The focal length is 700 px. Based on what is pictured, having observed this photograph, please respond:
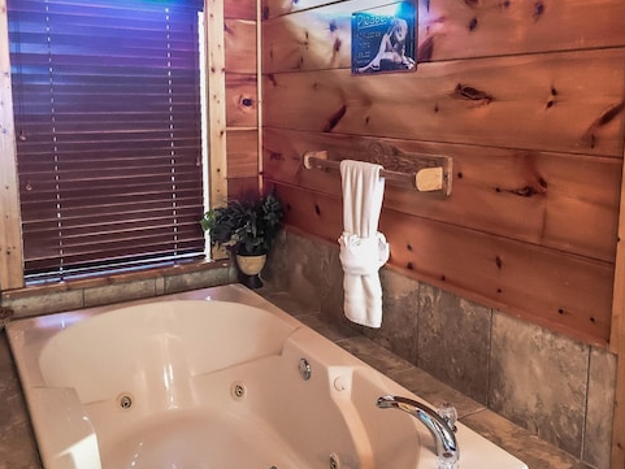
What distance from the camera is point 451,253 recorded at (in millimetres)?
2184

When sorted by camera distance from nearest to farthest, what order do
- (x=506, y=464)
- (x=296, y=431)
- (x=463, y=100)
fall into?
(x=506, y=464), (x=463, y=100), (x=296, y=431)

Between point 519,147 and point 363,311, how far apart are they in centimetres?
79

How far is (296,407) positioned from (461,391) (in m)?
0.64

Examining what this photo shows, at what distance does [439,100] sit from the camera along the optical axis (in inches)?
84.8

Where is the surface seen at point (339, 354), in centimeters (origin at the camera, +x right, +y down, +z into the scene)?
(10, 42, 242)

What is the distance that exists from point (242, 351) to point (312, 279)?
1.39ft

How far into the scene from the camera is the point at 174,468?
2480mm

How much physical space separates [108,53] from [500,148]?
68.2 inches

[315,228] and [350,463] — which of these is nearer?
[350,463]

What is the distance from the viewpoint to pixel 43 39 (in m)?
2.76

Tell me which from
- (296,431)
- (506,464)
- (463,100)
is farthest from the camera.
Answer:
(296,431)

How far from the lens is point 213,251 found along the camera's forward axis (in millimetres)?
3272

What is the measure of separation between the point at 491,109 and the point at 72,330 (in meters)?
1.75

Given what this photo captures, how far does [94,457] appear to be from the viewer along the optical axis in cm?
181

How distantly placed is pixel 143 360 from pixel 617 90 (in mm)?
2065

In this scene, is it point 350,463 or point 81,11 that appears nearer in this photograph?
point 350,463

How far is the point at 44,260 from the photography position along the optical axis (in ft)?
9.51

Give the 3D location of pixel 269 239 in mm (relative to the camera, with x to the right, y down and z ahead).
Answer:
(-196, 25, 3192)

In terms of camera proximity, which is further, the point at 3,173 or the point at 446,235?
the point at 3,173

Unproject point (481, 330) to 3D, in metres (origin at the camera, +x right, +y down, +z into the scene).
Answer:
(0.52, 0.29, 2.11)

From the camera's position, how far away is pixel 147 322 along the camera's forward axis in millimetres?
2890

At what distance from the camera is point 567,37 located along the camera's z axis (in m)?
1.72
